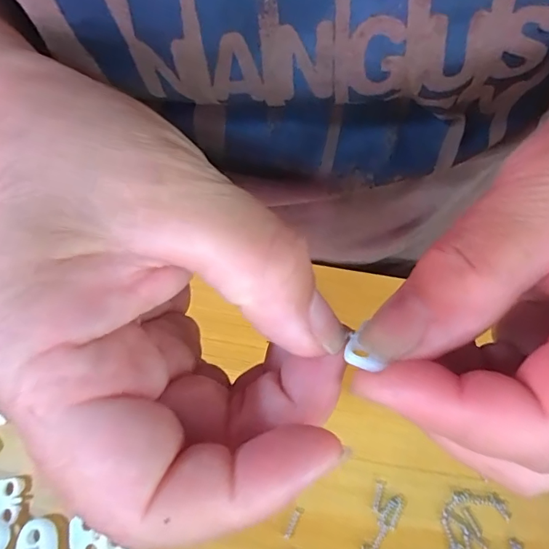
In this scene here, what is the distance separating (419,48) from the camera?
148mm

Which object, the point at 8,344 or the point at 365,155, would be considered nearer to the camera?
the point at 8,344

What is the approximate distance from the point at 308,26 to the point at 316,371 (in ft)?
0.40

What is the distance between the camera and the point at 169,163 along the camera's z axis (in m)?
0.10

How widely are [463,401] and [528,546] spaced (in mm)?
159

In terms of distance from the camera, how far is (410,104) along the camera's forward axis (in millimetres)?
190

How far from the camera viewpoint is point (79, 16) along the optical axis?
152mm

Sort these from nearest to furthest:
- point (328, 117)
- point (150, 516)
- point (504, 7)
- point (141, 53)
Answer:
point (150, 516)
point (504, 7)
point (141, 53)
point (328, 117)

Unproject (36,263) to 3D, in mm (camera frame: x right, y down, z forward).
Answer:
(-45, -2, 90)

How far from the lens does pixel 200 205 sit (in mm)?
96

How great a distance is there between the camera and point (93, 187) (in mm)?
95

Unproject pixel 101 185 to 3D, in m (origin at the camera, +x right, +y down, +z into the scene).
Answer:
(-0.035, -0.019, 0.095)

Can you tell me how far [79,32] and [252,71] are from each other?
6.1 cm

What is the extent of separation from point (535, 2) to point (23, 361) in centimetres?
17.6

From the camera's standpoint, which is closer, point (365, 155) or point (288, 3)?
point (288, 3)

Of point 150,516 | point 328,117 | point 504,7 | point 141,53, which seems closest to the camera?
point 150,516

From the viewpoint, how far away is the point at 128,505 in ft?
0.27

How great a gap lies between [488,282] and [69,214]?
9.0 cm

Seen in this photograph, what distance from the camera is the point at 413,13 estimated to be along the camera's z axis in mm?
143

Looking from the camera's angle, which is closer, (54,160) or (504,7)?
(54,160)

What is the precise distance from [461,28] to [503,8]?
1.4 centimetres

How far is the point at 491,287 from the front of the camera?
9.5 centimetres

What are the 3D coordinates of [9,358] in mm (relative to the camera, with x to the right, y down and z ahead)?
(-47, 15, 84)
